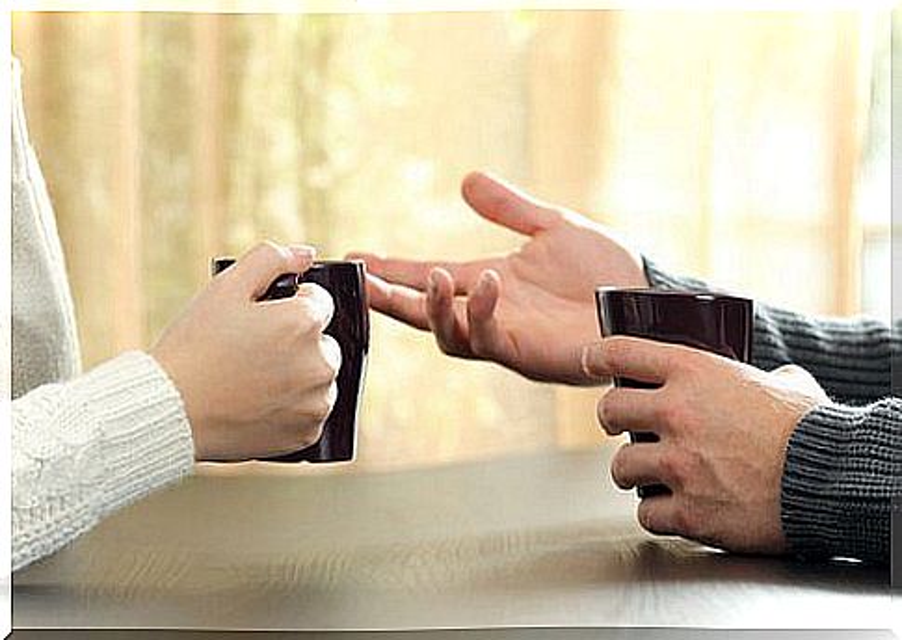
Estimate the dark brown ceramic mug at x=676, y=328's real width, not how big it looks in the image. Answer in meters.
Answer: 0.09
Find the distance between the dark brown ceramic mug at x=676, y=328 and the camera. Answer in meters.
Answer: 1.48
